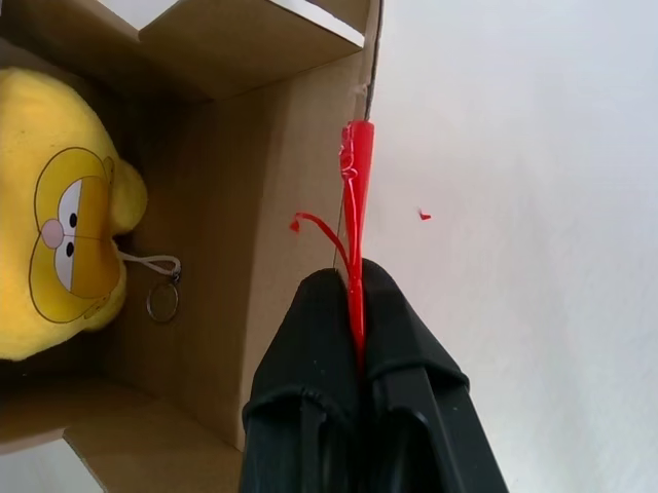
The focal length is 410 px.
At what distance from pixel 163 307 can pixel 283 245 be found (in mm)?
79

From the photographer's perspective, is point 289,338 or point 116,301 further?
point 116,301

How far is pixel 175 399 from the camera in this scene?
0.593 feet

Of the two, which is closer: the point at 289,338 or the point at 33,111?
the point at 289,338

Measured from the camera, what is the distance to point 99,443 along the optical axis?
0.136 metres

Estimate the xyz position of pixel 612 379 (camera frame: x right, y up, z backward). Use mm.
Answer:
(149, -70, -205)

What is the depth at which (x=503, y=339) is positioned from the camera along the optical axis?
0.716 ft

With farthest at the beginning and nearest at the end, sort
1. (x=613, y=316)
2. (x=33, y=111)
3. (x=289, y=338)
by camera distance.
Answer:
1. (x=613, y=316)
2. (x=33, y=111)
3. (x=289, y=338)

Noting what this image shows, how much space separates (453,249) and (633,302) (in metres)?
0.094

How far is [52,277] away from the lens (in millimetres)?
144

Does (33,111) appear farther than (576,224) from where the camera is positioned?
No

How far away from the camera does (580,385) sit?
20.7 cm

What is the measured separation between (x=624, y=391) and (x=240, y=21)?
243mm

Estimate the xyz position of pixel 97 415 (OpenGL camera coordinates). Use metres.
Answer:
(-0.087, -0.067, -0.156)

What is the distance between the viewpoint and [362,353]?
0.064 meters

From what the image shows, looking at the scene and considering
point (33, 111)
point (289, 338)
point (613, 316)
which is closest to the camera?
point (289, 338)

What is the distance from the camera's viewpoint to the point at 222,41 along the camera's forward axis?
0.472ft

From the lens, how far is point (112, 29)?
0.154 metres

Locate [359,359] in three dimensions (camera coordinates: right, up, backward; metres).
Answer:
(0.006, -0.018, -0.063)

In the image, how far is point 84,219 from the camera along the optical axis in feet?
0.509

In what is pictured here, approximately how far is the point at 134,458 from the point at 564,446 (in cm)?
20.3

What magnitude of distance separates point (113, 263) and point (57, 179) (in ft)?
0.146

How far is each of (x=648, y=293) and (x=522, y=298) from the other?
2.39 inches
